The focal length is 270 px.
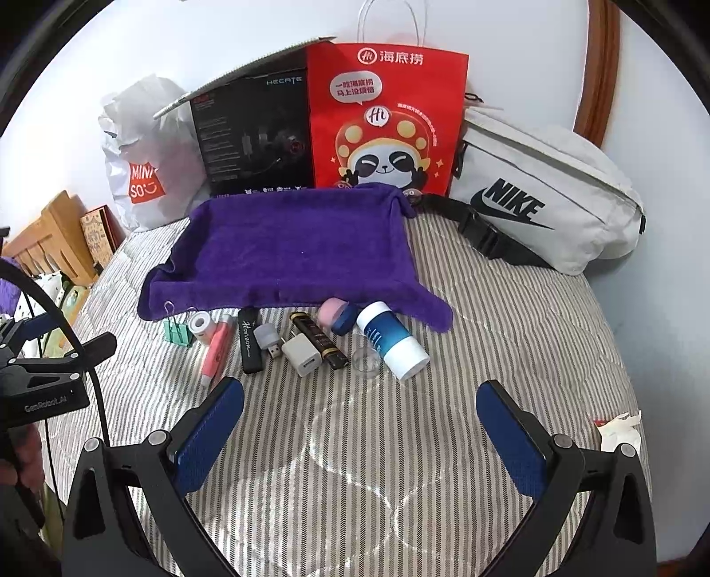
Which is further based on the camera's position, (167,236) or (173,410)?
(167,236)

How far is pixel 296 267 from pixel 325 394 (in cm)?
17.1

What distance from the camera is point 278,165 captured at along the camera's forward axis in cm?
41.4

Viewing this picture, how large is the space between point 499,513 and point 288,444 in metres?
0.201

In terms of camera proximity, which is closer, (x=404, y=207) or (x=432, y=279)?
(x=432, y=279)

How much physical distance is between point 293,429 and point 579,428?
30.1cm

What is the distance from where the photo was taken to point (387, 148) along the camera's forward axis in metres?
0.371

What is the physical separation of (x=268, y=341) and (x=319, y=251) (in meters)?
0.153

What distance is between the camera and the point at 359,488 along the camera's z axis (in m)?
0.187

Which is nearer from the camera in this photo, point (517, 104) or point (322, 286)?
point (322, 286)

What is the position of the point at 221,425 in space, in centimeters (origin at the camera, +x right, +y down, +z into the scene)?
(-5.1, 4.5, 8.2)

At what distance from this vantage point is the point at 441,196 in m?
0.423

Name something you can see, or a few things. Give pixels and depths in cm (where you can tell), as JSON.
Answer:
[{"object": "black box", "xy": [254, 138], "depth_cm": 37.0}, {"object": "clear cup", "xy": [367, 362]}, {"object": "green binder clip", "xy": [178, 331], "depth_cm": 26.7}, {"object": "purple towel", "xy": [293, 249], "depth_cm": 36.4}, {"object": "black-gold tube", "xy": [318, 340], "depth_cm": 26.2}, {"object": "pink-blue case", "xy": [338, 314], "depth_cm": 27.9}]

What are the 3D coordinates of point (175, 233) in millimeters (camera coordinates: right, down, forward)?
(-352, -128, 417)

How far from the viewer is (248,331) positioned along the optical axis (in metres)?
0.273

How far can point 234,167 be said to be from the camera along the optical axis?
408 mm

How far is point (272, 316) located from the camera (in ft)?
0.979

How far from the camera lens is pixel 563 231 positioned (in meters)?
0.306
